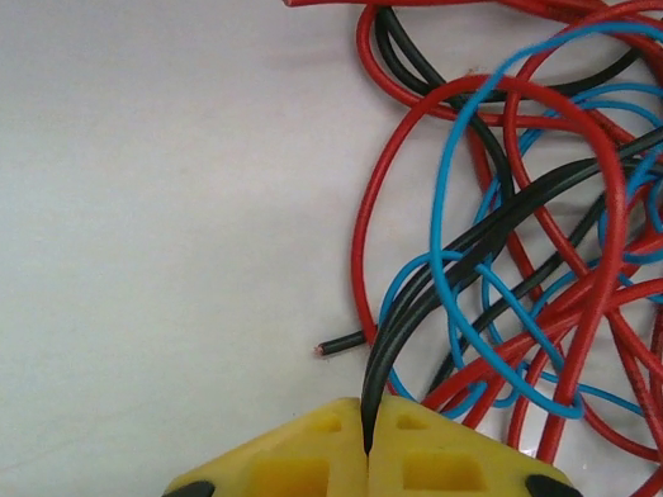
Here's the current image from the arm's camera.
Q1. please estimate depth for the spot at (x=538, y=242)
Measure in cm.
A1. 13.0 centimetres.

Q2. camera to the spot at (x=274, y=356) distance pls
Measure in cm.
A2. 12.0 centimetres.

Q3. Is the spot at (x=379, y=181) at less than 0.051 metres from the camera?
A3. No.

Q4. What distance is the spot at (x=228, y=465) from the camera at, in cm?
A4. 6.9 centimetres.

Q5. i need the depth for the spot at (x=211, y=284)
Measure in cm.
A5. 11.8 centimetres.

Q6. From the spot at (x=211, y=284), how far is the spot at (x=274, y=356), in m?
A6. 0.023 metres.

